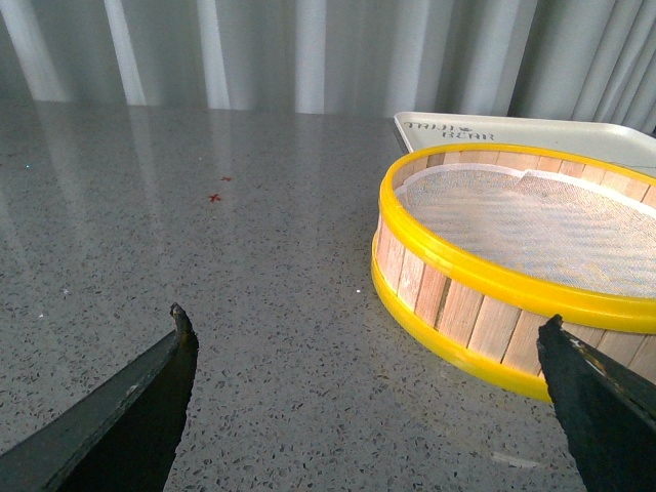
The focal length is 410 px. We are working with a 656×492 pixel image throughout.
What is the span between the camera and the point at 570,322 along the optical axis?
18.4 centimetres

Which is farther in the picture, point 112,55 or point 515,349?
point 112,55

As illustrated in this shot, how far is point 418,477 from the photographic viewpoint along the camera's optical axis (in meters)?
0.174

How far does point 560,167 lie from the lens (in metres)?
0.353

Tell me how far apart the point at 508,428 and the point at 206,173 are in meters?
0.377

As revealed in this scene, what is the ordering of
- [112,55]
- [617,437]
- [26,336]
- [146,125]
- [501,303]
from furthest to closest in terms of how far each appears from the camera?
[112,55] > [146,125] > [26,336] > [501,303] > [617,437]

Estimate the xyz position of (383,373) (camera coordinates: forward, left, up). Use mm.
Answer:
(222, -31, -66)

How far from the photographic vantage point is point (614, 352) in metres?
0.188

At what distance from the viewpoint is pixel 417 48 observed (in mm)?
629

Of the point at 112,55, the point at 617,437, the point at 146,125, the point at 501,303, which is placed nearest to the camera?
the point at 617,437

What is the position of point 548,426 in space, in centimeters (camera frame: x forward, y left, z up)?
(19.8, -10.8, -8.5)

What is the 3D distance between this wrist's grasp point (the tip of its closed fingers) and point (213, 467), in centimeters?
11.7

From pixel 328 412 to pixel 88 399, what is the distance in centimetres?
14.5

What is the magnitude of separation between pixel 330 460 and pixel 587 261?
21.7cm

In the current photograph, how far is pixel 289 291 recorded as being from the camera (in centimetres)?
27.8

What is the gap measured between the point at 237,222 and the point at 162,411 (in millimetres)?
285

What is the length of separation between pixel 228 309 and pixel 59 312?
103 millimetres

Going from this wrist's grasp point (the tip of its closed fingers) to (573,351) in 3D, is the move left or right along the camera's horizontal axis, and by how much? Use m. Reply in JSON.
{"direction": "right", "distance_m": 0.044}

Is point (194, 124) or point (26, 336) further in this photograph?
point (194, 124)

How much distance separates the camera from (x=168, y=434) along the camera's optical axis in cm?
8.5

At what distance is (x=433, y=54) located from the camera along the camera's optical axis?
2.100ft

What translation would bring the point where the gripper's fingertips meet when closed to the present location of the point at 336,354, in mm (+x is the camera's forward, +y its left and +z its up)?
(130, 4, -36)

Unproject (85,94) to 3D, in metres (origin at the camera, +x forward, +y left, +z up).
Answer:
(0.690, 0.412, 0.268)

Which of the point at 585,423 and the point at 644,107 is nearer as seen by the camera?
the point at 585,423

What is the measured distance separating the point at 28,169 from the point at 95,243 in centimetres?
20.3

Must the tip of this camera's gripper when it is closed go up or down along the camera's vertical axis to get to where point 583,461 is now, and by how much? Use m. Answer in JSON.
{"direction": "down", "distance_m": 0.023}

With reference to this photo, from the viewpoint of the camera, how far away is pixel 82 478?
0.060m
